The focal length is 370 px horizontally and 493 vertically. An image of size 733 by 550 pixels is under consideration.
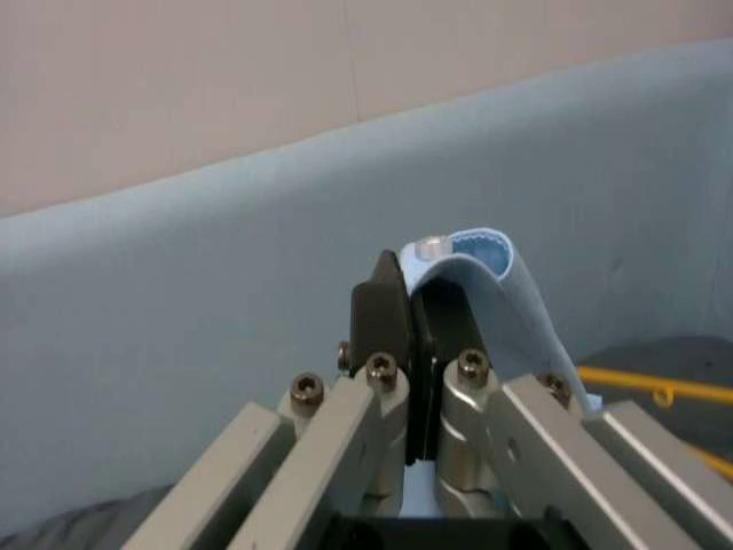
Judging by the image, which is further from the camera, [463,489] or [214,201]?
[214,201]

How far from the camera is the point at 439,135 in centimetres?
55.2

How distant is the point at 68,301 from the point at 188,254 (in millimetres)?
179

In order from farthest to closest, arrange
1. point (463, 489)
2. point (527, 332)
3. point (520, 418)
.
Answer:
point (527, 332) > point (463, 489) > point (520, 418)

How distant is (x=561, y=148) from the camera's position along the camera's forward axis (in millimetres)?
561

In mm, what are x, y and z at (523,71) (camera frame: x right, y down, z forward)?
(274, -263, 633)

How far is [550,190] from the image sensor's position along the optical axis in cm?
57.4

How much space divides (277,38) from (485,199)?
0.370 meters

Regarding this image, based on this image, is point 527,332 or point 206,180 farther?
point 206,180

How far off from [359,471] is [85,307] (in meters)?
0.608

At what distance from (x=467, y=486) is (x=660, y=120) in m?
0.675

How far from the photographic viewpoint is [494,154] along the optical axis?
552 mm

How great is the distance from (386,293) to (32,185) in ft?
2.404

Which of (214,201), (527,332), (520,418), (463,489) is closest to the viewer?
(520,418)

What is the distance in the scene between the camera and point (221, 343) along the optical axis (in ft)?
1.861

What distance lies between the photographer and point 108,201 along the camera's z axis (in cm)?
55.6

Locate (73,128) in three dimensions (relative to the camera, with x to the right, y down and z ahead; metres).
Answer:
(-0.455, -0.174, 0.578)

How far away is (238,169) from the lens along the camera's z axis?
21.96 inches

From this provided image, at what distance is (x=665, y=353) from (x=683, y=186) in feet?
0.701

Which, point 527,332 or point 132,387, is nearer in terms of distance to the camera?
point 527,332

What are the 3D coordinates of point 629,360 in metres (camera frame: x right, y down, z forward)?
(0.462, 0.109, 0.642)

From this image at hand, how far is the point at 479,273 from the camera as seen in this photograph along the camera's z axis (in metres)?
0.121

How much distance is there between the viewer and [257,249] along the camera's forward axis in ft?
1.775
